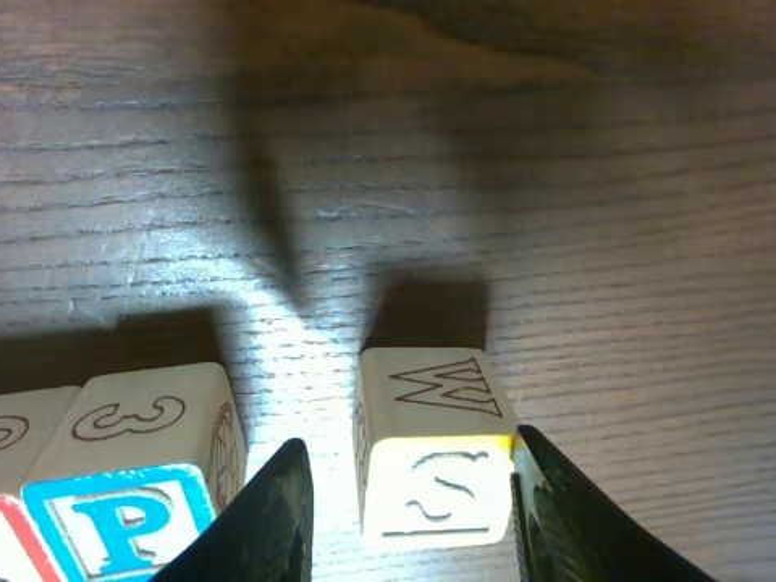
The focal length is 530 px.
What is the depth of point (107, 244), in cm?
10.1
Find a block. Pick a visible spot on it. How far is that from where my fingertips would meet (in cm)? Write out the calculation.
Where the fingertips would meet: pixel (397, 481), depth ≈ 9.5 cm
Block: pixel (136, 474), depth ≈ 8.9 cm
Forward = object depth - fingertip depth = 8.9 - 9.5 = -0.6 cm
Right of the fingertips ≈ -4.5 cm
Down from the fingertips ≈ -0.3 cm
Total distance = sqrt(forward^2 + right^2 + down^2) = sqrt((-0.6)^2 + (-4.5)^2 + (-0.3)^2) = 4.5 cm
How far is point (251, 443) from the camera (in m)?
0.127
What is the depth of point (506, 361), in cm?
12.7
